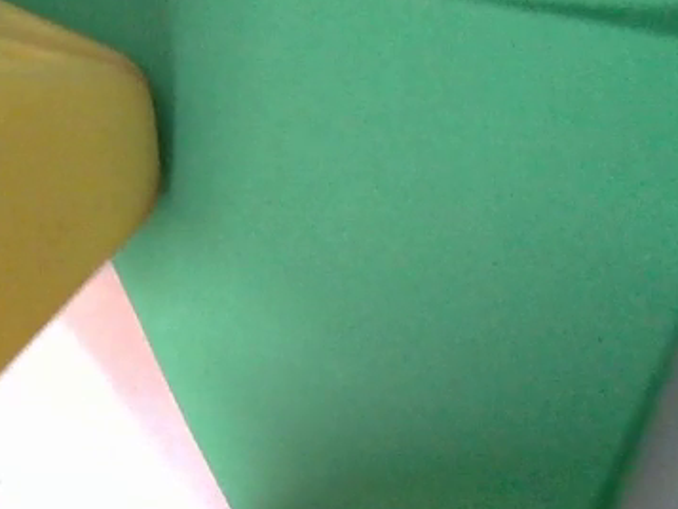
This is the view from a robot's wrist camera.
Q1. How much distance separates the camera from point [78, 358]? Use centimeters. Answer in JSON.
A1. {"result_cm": 10.0}

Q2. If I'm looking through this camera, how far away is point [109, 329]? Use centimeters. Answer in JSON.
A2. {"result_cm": 9.5}

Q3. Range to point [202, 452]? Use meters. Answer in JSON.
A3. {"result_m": 0.089}

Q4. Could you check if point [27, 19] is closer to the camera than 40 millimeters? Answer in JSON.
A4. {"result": false}

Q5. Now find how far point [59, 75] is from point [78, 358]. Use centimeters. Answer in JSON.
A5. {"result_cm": 4.6}

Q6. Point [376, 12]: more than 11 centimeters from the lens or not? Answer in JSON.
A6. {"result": false}

